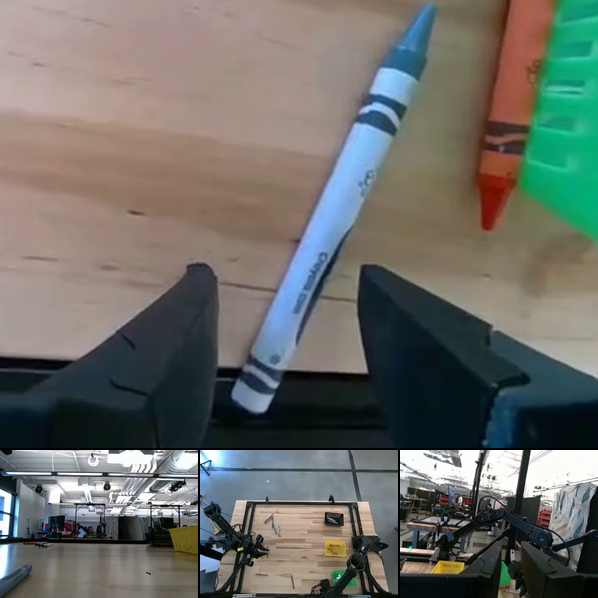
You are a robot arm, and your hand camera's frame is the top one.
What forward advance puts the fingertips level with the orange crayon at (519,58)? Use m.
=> around 0.014 meters
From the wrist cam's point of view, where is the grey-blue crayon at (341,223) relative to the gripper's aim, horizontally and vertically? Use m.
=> right by 0.010 meters, up by 0.012 meters
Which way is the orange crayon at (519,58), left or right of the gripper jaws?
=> right
